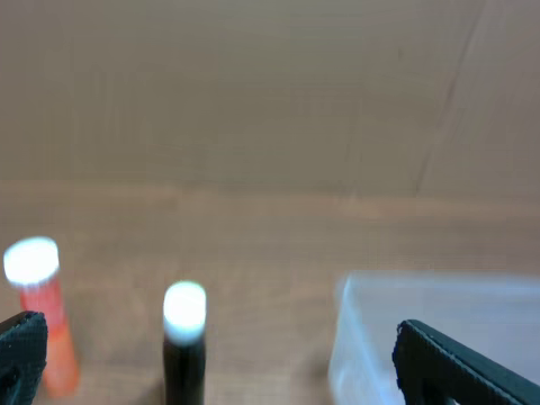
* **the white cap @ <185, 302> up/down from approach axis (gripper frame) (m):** down: 0.102
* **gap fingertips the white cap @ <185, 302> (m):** 0.165
